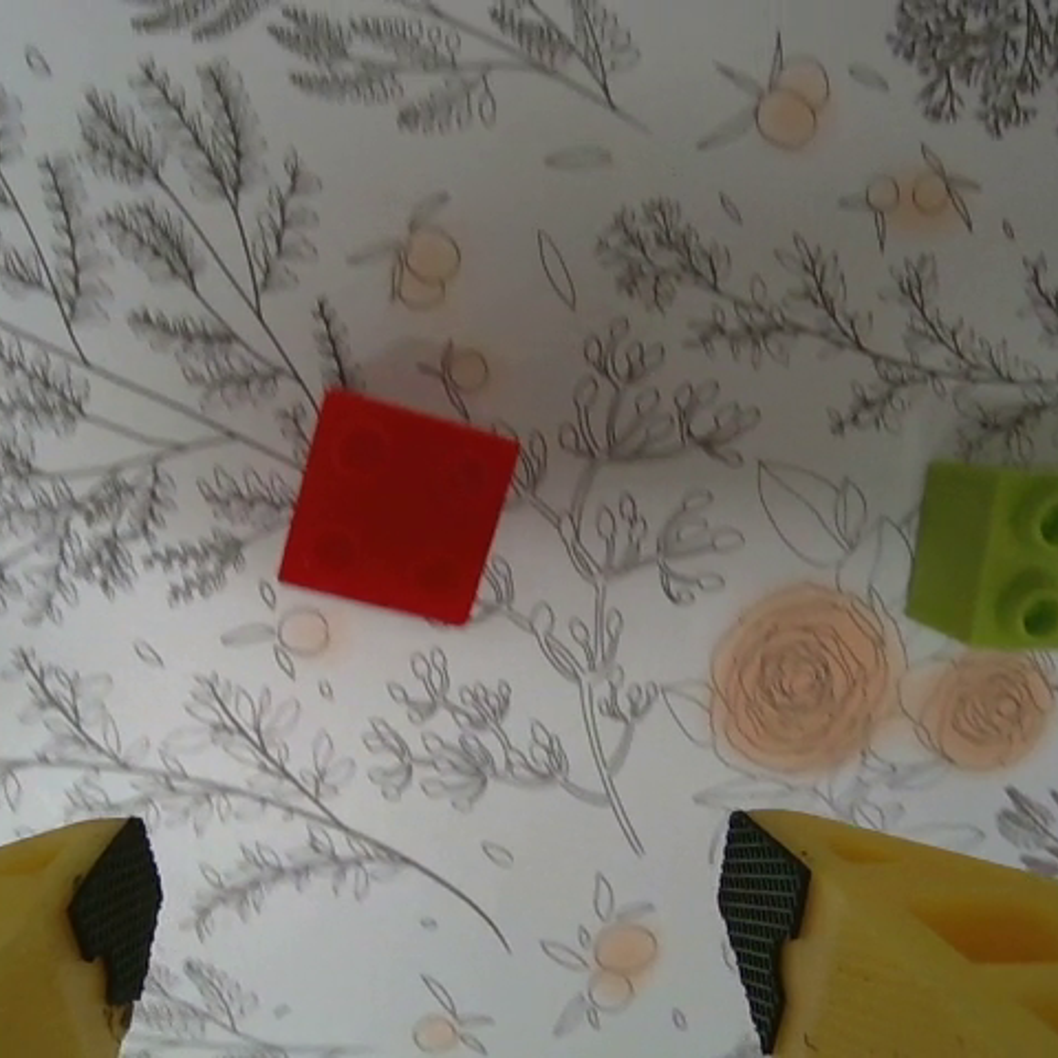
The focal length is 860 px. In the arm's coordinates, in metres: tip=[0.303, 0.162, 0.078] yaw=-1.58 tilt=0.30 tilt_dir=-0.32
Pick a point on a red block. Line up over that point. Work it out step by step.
Red block: pixel (404, 494)
Going straight down, the gripper lands at: (402, 667)
Gap right in the picture ~ 0.000 m
Gap up in the picture ~ 0.034 m
Picture right, in the arm's axes = (cos(yaw), sin(yaw)) = (cos(-1.58), sin(-1.58)) = (-0.009, -1.000)
Picture up, in the arm's axes = (-sin(yaw), cos(yaw)) = (1.000, -0.009)
Move = gap right * picture right + gap up * picture up = 0.000 * (-0.009, -1.000) + 0.034 * (1.000, -0.009) = (0.034, 0.000) m
Goal = tip + move = (0.303, 0.162) + (0.034, 0.000) = (0.337, 0.162) m
Distance to move = sqrt(0.034**2 + 0.000**2) = 0.034 m
Lined up before the move (within 0.02 m)? 0.034 >= 0.02, so no
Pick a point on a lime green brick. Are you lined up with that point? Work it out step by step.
Lime green brick: pixel (1021, 567)
Going straight down, the gripper lands at: (402, 667)
Gap right in the picture ~ 0.106 m
Gap up in the picture ~ 0.019 m
Picture right, in the arm's axes = (cos(yaw), sin(yaw)) = (cos(-1.58), sin(-1.58)) = (-0.009, -1.000)
Picture up, in the arm's axes = (-sin(yaw), cos(yaw)) = (1.000, -0.009)
Move = gap right * picture right + gap up * picture up = 0.106 * (-0.009, -1.000) + 0.019 * (1.000, -0.009) = (0.018, -0.106) m
Goal = tip + move = (0.303, 0.162) + (0.018, -0.106) = (0.321, 0.056) m
Distance to move = sqrt(0.018**2 + (-0.106)**2) = 0.108 m
Lined up (within 0.02 m)? 0.108 >= 0.02, so no
